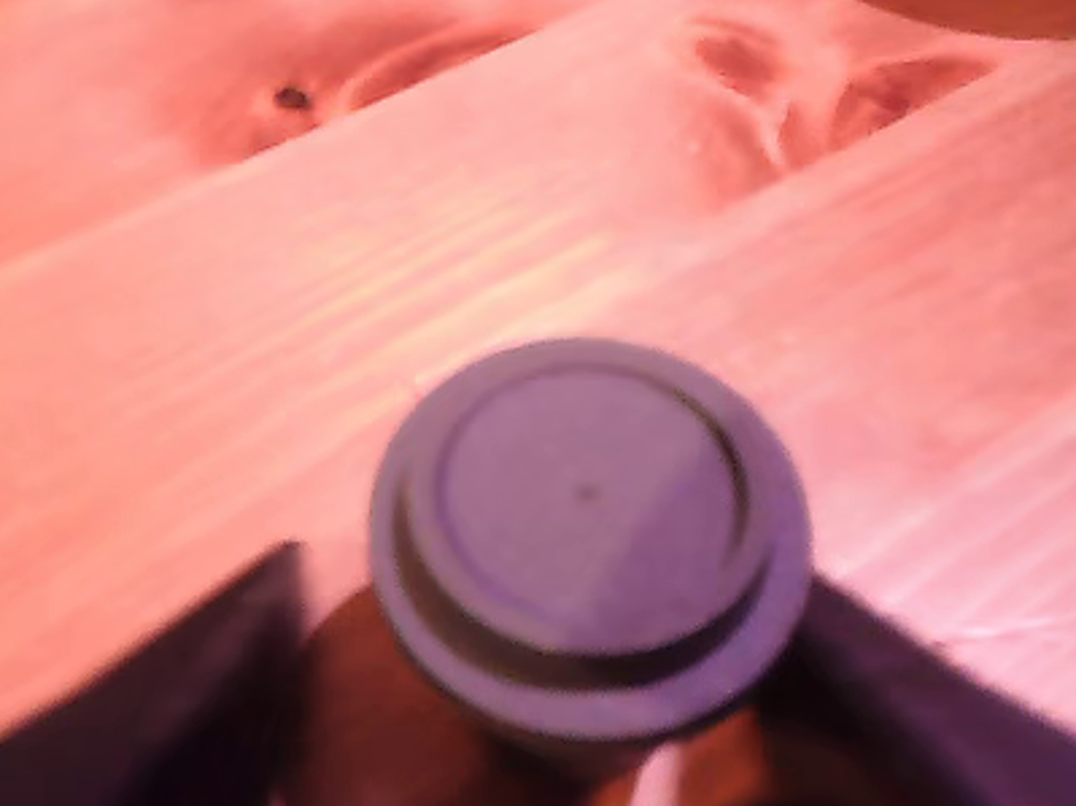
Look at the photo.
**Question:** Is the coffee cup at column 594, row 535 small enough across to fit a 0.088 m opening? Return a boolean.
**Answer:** True

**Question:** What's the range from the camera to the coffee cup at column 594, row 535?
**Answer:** 0.099 m.

